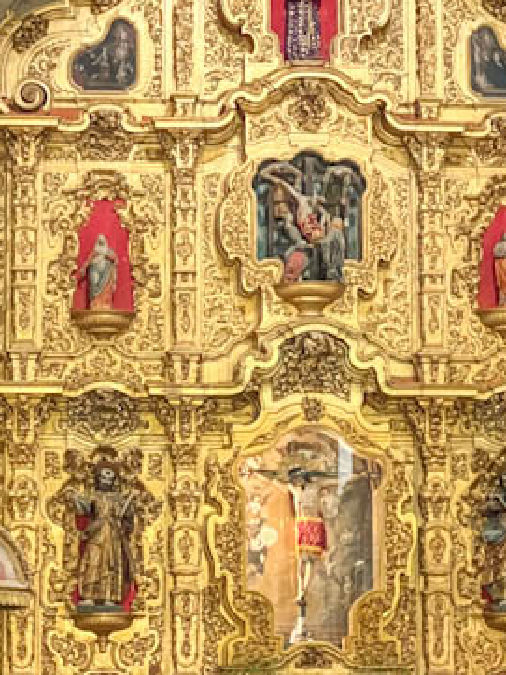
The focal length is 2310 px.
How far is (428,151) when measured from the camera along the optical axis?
2082 centimetres

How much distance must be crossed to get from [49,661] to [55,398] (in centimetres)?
226

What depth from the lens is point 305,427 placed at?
20.3m

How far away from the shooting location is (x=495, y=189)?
2099cm

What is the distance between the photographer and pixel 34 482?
19.9 m

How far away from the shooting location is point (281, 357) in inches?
797

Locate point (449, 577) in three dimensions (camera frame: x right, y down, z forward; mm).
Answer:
(1714, 2098, 20144)

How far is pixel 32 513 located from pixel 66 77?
13.0ft

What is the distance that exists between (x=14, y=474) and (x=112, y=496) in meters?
0.89

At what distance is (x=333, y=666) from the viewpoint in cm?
1975

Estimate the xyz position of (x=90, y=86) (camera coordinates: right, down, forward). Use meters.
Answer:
(-1.47, -2.27, 20.90)

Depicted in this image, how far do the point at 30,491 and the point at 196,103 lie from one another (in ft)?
12.5

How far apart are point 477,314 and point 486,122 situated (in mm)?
1771

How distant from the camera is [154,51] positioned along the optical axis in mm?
20924

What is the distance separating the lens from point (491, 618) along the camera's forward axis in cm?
2017

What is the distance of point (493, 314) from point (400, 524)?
2.09m

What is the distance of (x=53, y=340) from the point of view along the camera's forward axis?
20.4 m

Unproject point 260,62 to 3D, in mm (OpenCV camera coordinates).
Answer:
(68, -2507, 20960)
